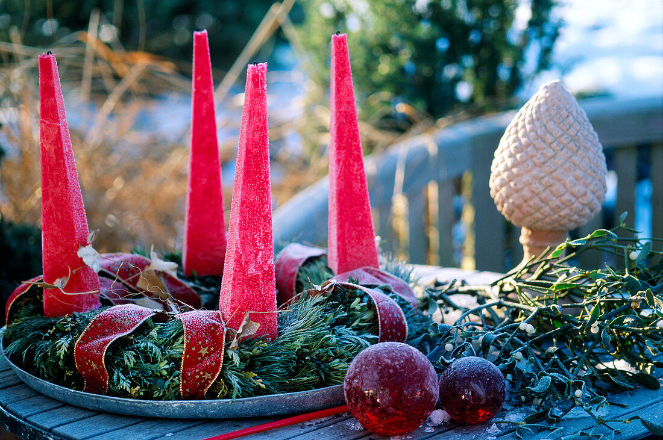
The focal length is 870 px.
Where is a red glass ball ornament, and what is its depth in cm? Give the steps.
Position in the image: (390, 388)
Endpoints: (354, 360), (428, 417)
Size in the image = sqrt((428 - 354)^2 + (417 - 360)^2) = 93 px
Actual size: about 7.9 cm
Distance from the camera = focal length * actual size / size in the image = 870 * 7.9 / 93 = 73.9 cm
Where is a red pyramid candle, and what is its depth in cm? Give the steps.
Position in the image: (251, 218)
Endpoints: (254, 333), (257, 65)
Size in the image = sqrt((257 - 254)^2 + (333 - 65)^2) = 268 px
Actual size: about 25.1 cm
Distance from the camera = focal length * actual size / size in the image = 870 * 25.1 / 268 = 81.5 cm
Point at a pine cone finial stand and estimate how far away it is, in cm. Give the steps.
Position in the image: (548, 170)
Endpoints: (539, 254), (556, 80)
Size in the image = sqrt((556 - 539)^2 + (254 - 80)^2) = 175 px
Actual size: about 19.3 cm
Distance from the camera = focal length * actual size / size in the image = 870 * 19.3 / 175 = 95.9 cm
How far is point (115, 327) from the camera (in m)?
0.804
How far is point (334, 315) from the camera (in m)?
0.866
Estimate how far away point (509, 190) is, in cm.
98.2
